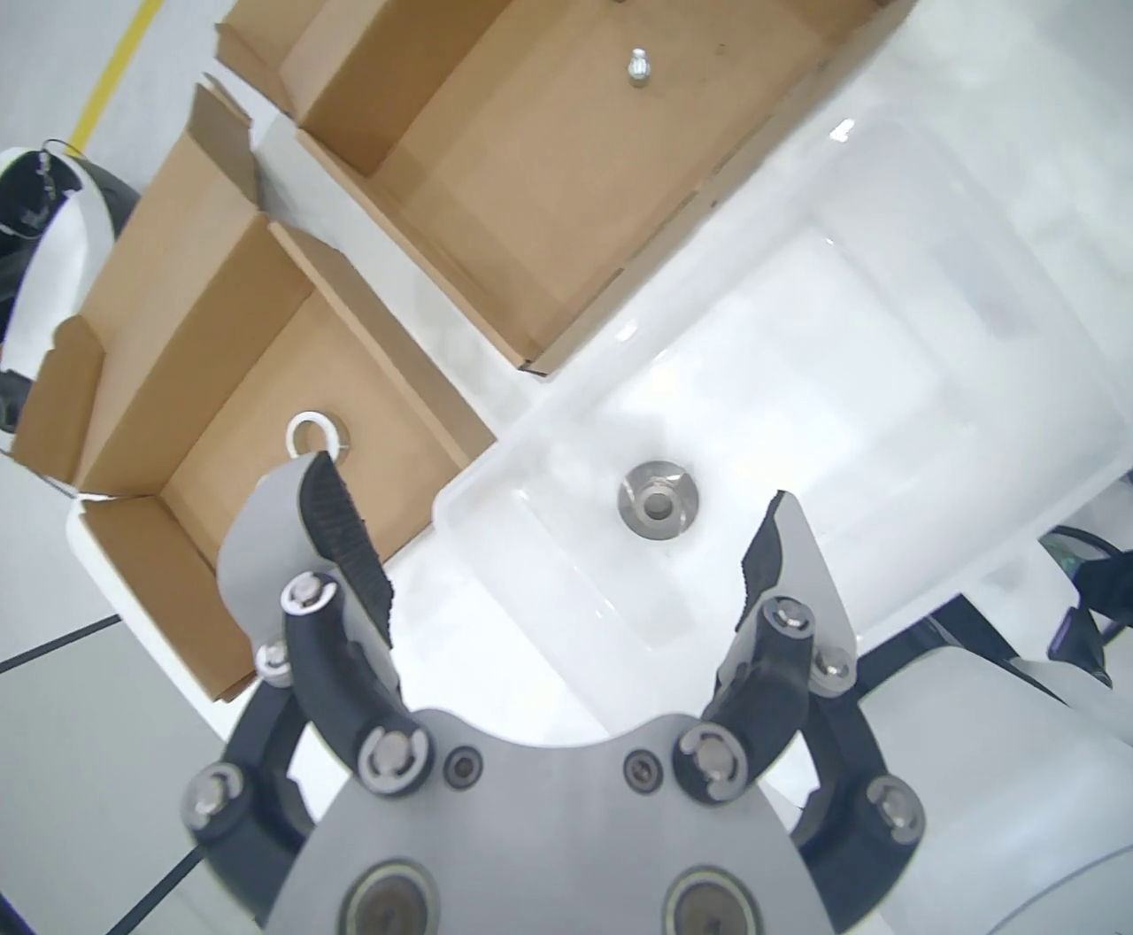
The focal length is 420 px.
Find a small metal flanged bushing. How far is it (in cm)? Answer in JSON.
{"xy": [658, 498], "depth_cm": 28.2}
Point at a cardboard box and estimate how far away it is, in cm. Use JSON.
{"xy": [218, 322], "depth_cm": 30.9}
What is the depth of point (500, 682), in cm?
35.4
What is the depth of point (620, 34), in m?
0.259
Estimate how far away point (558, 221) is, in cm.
28.7
